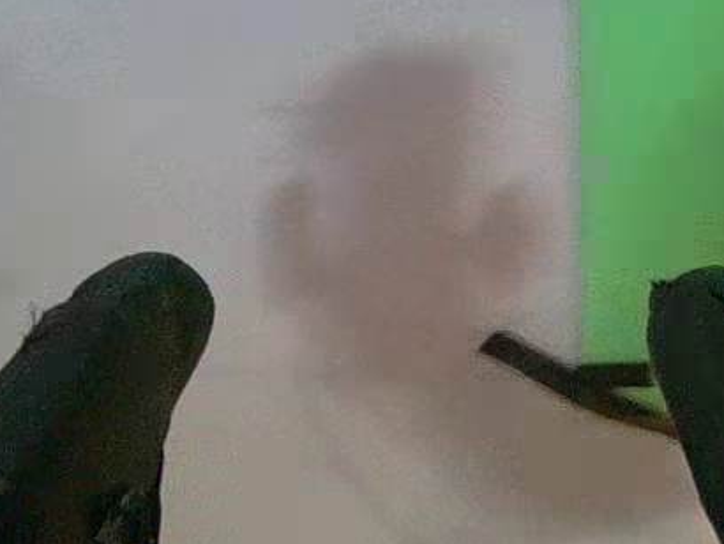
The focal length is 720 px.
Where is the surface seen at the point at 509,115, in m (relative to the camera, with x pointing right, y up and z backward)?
(0.048, 0.051, -0.234)

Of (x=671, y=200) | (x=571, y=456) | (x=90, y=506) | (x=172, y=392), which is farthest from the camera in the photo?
(x=571, y=456)

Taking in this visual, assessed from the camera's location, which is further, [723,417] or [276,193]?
[276,193]

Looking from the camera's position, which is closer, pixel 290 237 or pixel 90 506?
pixel 90 506

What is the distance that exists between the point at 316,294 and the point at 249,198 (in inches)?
2.01

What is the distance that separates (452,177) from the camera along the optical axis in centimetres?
25.2

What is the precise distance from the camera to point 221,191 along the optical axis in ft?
0.874

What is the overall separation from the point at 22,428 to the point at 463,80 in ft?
0.627

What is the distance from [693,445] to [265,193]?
20.0 centimetres

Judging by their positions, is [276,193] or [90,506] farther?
[276,193]

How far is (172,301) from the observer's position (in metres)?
0.090

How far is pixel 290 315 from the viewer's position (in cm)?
30.5

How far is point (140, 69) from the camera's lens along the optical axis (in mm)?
236

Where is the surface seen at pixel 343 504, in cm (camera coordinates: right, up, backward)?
(-1.0, -12.4, -39.1)

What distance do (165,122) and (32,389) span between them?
19.6cm

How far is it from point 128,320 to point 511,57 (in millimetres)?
174

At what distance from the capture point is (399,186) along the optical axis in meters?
0.257

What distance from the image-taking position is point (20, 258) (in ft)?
0.975

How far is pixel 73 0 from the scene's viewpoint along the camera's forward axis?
22.2cm

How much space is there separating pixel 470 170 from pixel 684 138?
7.0cm

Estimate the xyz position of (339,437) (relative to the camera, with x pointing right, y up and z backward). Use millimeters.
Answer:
(-11, -80, -354)

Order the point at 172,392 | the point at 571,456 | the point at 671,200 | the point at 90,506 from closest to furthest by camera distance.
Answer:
the point at 90,506 → the point at 172,392 → the point at 671,200 → the point at 571,456

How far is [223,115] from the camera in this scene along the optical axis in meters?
0.245
